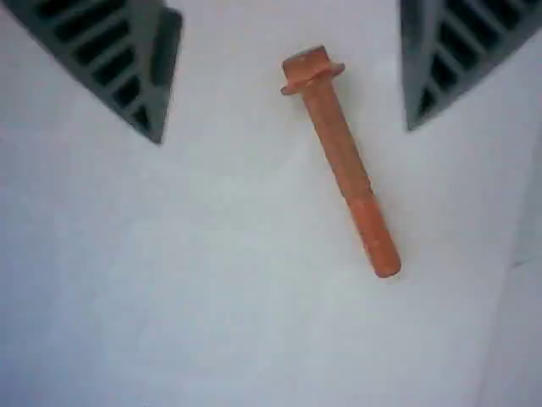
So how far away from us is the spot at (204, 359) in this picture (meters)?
Approx. 0.239 m
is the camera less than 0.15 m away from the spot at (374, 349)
No
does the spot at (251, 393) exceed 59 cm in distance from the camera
No
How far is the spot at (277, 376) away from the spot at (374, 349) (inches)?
Approx. 2.4 in
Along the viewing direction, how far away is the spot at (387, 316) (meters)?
Approx. 0.241 m
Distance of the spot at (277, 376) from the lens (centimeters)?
Approx. 23.7 cm
